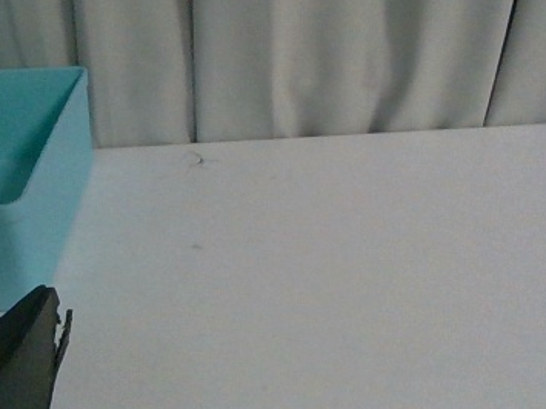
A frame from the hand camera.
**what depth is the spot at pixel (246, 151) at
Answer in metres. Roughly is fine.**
0.66 m

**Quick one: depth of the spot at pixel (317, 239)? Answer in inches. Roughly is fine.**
21 in

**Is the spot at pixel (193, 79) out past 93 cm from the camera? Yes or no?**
no

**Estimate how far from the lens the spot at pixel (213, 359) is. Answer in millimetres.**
430 mm

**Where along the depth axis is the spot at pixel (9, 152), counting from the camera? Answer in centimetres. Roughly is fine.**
62 cm

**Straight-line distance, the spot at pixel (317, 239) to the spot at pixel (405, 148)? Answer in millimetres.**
188 mm

